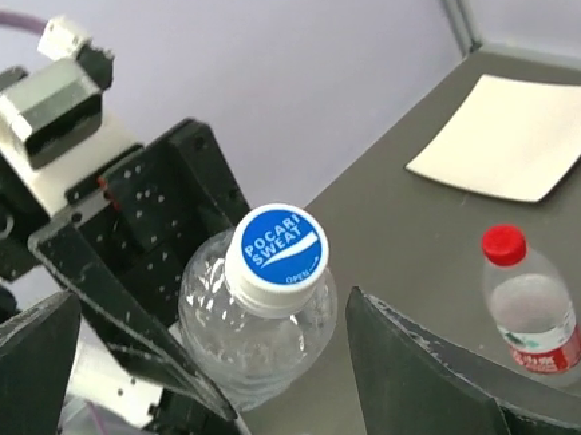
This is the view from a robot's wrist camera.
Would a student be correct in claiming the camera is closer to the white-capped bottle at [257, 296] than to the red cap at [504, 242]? yes
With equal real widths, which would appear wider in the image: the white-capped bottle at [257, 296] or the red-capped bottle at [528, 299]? the white-capped bottle
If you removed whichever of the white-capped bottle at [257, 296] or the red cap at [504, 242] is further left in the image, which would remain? the red cap
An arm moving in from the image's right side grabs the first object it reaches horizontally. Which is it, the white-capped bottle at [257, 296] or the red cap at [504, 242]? the red cap
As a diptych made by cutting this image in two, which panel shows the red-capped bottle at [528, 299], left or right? right
